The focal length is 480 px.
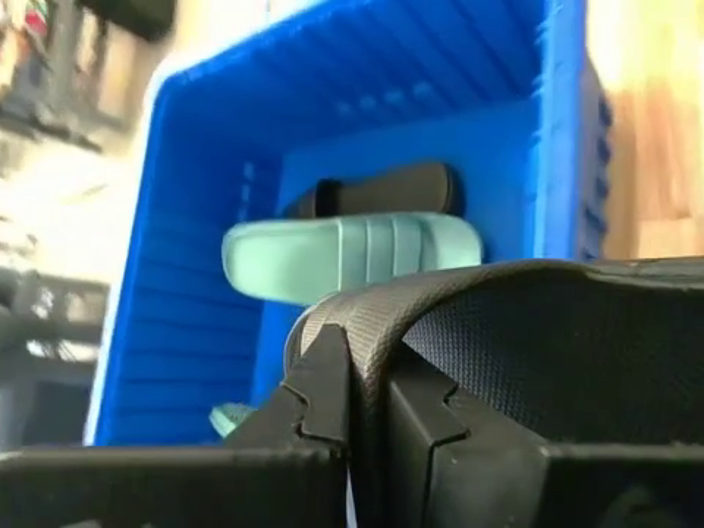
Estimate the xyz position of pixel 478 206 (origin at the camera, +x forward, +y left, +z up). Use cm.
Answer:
(47.2, -12.2, 5.6)

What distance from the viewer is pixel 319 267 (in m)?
0.477

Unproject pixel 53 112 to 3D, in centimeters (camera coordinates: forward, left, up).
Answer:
(300.8, 198.1, 100.9)

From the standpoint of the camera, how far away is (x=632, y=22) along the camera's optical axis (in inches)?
17.05

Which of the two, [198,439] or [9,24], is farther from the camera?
[9,24]

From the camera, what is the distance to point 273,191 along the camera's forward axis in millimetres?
643

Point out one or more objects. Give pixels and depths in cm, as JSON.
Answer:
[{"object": "black slide", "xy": [581, 352], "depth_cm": 15.4}, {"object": "blue bin", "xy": [185, 294], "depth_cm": 52.8}, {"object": "sage green slide", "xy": [352, 257], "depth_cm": 45.5}]

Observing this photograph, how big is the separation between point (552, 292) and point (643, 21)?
16.11 inches

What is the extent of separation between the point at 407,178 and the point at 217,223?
0.772 ft

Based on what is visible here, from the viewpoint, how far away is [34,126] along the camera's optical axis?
3007mm

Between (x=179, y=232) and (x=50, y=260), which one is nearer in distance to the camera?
(x=179, y=232)

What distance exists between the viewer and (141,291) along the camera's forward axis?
0.494 meters

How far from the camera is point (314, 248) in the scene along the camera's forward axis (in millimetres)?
474

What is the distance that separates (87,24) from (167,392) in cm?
342.1

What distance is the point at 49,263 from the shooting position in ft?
10.388

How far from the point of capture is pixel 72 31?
2980 mm

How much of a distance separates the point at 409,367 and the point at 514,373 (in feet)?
0.256

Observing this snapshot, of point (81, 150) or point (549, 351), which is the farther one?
point (81, 150)
